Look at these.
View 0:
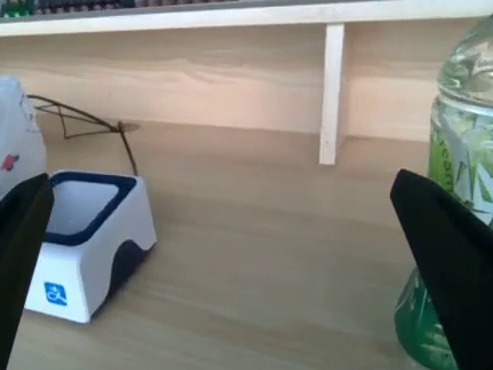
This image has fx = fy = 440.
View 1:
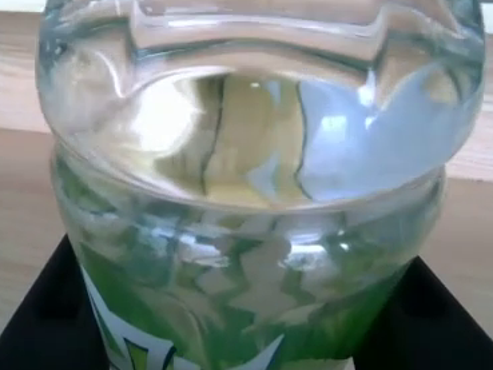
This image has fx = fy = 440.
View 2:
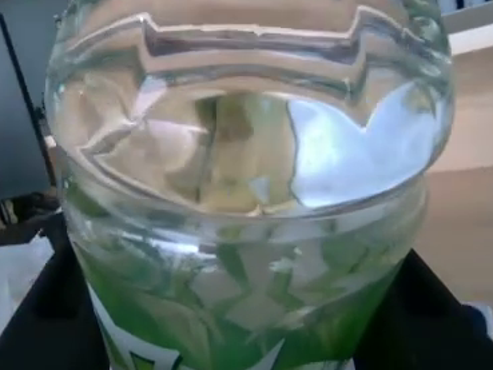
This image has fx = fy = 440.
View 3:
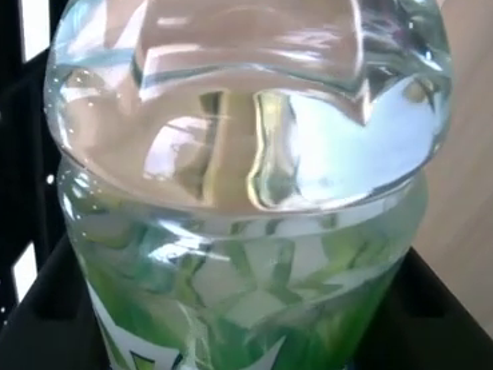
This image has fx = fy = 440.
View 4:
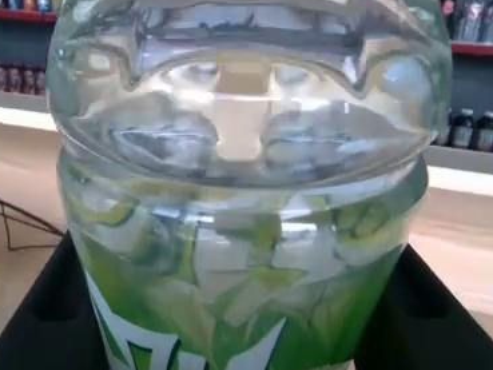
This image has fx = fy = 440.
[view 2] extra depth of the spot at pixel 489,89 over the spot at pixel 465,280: 3 in
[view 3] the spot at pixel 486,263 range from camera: 9 in
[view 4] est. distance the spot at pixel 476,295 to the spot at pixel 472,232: 3 in
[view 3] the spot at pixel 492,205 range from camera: 10 in
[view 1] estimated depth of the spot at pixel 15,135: 19 in
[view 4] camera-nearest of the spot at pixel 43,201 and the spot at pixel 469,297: the spot at pixel 469,297
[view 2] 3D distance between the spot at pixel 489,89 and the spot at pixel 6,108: 26 in
